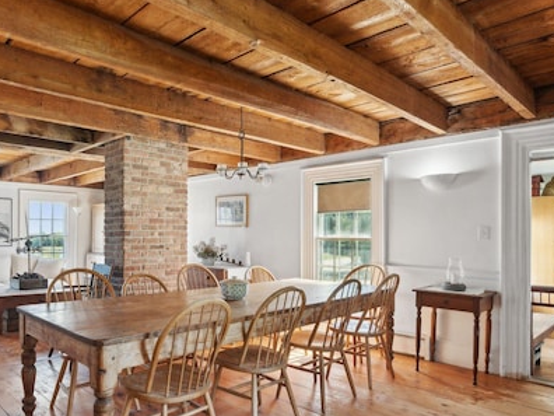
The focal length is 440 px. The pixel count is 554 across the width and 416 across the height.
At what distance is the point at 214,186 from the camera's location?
6596 mm

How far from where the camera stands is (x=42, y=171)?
7712 millimetres

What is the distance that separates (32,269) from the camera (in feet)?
21.8

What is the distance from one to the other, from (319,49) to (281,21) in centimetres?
33

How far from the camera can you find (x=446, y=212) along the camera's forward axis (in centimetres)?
447

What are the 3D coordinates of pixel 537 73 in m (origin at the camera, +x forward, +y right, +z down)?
(3.50, 1.82, -0.94)

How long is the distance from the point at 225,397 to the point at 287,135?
8.68 feet

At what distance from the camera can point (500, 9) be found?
241 centimetres

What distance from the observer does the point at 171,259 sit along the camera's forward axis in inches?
170

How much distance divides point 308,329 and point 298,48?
2703 millimetres

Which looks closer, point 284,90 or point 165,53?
point 165,53

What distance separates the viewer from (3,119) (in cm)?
370

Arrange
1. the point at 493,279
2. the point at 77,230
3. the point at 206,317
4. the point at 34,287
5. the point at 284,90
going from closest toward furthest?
the point at 206,317 < the point at 284,90 < the point at 493,279 < the point at 34,287 < the point at 77,230

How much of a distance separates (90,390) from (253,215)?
11.1ft

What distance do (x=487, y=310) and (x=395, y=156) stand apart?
1.73 meters

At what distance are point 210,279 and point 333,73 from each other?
2.47 metres

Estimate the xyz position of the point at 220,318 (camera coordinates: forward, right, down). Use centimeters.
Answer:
(231, -31, 59)

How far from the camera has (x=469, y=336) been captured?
4.26 meters

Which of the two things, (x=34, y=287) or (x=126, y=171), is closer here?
(x=126, y=171)

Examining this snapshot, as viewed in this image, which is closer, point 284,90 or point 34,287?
point 284,90

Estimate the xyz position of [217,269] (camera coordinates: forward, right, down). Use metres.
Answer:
(6.01, -0.84, 0.86)

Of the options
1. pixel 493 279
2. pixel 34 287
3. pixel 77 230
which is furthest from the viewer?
pixel 77 230

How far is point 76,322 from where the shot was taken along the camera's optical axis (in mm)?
2162
